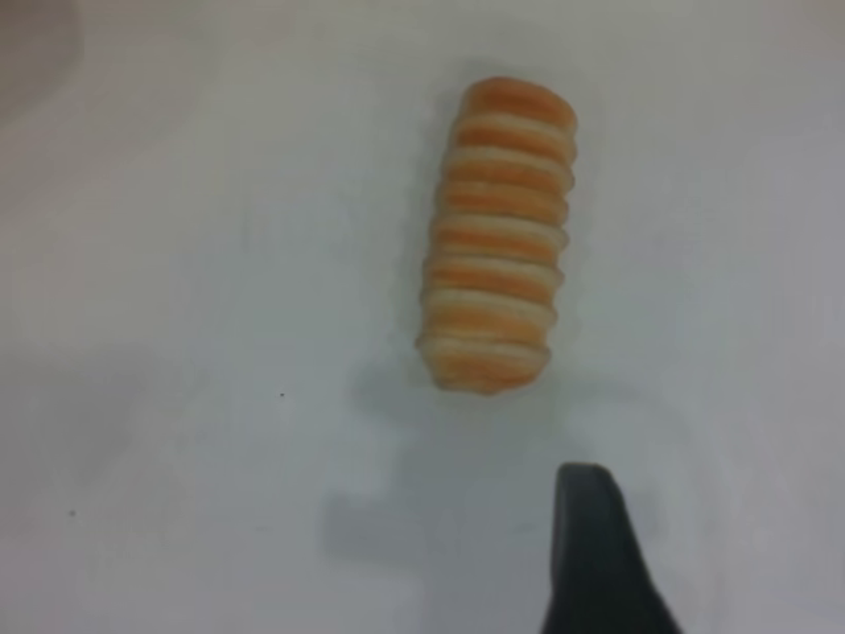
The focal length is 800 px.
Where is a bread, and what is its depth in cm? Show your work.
Location: (494, 278)
Edge pixels: (474, 390), (525, 83)
Size in pixels = √((525 - 474)² + (390 - 83)²) = 311 px
Real size ≈ 14.1 cm
Distance = focal length · real size / size in pixels = 800 · 14.1 / 311 = 36.3 cm
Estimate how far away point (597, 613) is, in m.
0.086
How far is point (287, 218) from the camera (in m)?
0.383
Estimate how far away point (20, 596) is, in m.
0.352
